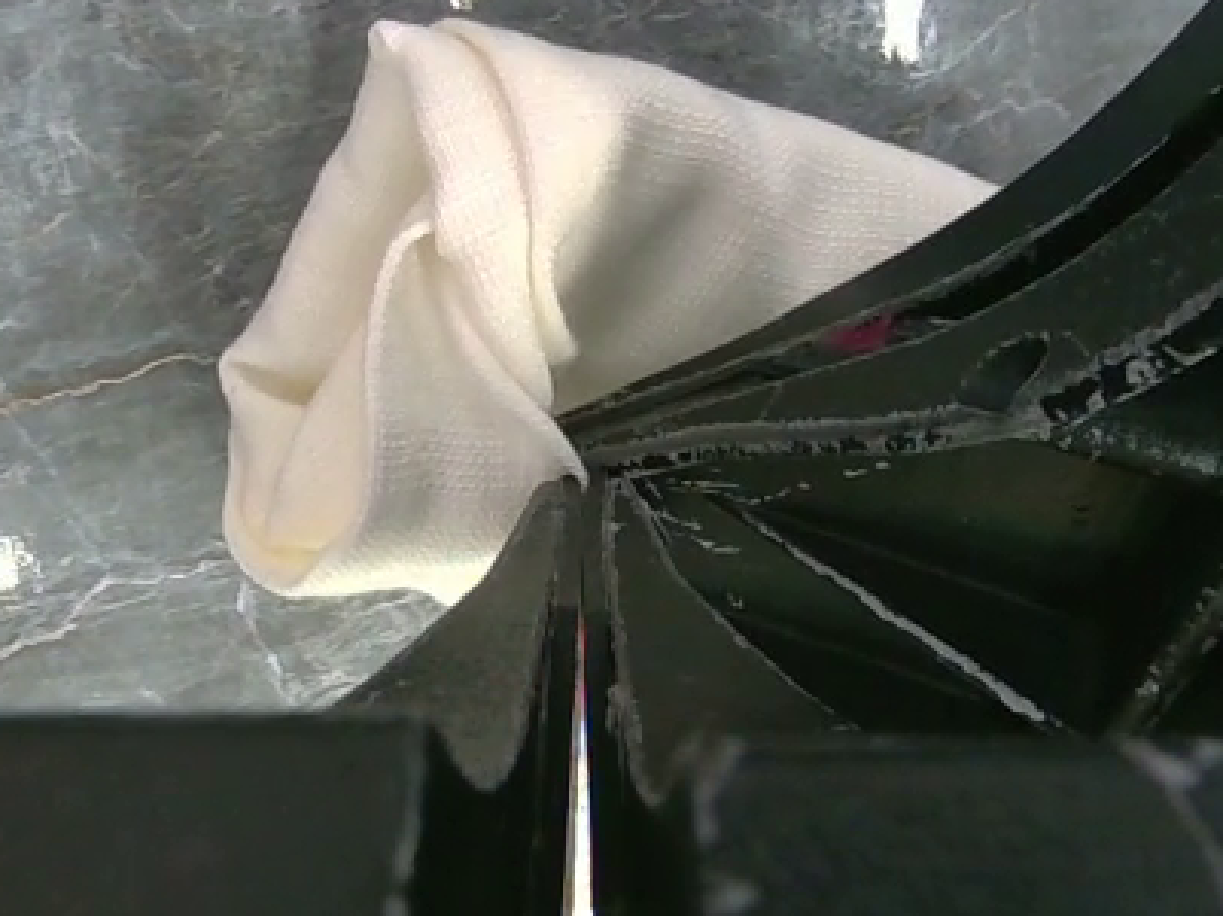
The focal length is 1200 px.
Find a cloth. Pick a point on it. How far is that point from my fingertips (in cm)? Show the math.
Where the fingertips would meet: pixel (585, 510), depth ≈ 14.9 cm
Cloth: pixel (543, 220), depth ≈ 14.0 cm
Forward = object depth - fingertip depth = 14.0 - 14.9 = -0.9 cm
Right of the fingertips ≈ -0.5 cm
Down from the fingertips ≈ -3.5 cm
Straight-line distance = √(forward² + right² + down²) = √((-0.9)² + (-0.5)² + (-3.5)²) = 3.6 cm
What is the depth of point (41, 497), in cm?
16.3
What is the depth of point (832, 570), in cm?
13.5
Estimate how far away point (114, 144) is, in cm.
15.0
